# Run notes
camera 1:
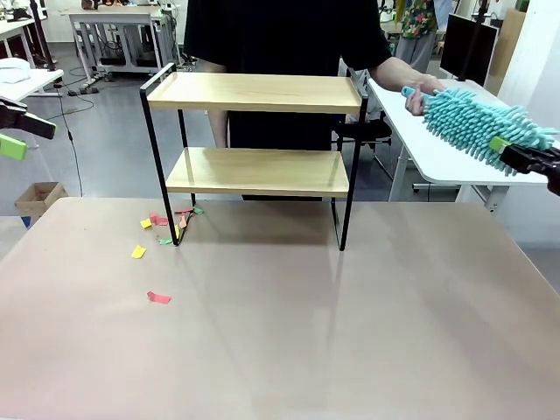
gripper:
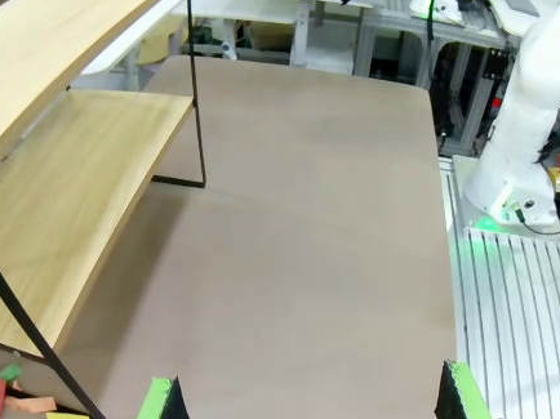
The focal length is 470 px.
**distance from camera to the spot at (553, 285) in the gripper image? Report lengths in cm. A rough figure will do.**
around 81 centimetres

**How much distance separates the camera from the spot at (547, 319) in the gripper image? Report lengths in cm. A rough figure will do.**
around 75 centimetres

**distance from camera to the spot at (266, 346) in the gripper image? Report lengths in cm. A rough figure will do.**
around 54 centimetres

